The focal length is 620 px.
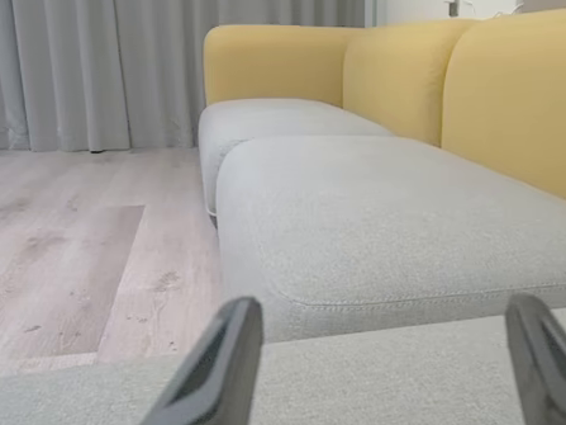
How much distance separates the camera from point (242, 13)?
360.5 cm

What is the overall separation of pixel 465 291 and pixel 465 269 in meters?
0.034

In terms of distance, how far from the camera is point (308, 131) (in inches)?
66.46

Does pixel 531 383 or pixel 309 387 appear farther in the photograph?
pixel 309 387

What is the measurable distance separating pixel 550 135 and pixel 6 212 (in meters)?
1.902

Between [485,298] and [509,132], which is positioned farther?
[509,132]

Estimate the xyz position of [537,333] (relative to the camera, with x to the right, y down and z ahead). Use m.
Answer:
(0.039, 0.018, 0.089)

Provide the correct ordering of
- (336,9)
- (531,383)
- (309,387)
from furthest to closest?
(336,9), (309,387), (531,383)

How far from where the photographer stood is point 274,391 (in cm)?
38.1

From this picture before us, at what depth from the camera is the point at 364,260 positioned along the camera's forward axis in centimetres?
69.2

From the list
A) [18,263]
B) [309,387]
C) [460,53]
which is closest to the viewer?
[309,387]

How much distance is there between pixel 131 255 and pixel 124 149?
1934 mm

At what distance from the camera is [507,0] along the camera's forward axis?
1.928 m

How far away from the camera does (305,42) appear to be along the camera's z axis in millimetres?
2791

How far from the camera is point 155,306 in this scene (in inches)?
58.34

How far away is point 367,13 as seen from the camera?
3.579 m

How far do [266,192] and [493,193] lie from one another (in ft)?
1.215

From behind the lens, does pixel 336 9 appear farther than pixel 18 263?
Yes

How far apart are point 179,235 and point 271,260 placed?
1.313 meters

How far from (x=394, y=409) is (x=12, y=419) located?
223 mm

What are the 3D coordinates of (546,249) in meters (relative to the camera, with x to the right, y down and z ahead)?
(0.319, 0.044, 0.713)

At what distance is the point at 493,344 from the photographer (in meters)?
0.431

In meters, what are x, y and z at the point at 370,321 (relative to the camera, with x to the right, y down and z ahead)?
(0.090, 0.112, 0.625)
